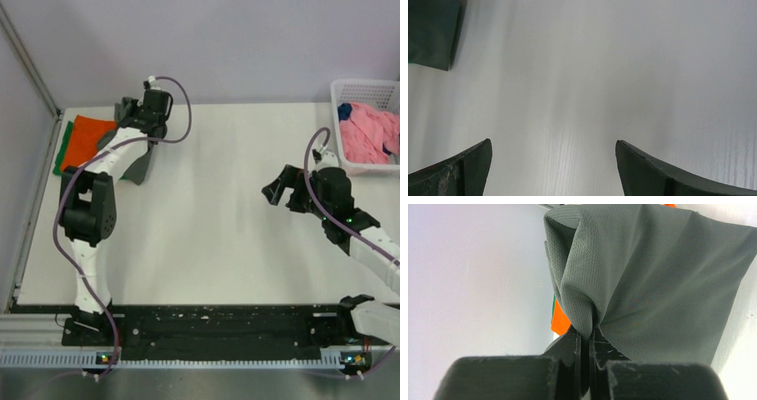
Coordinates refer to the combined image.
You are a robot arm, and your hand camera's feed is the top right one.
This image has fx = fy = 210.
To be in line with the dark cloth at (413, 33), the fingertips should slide 29.6 centimeters left.
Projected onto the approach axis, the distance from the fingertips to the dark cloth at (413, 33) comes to 32.4 centimeters.
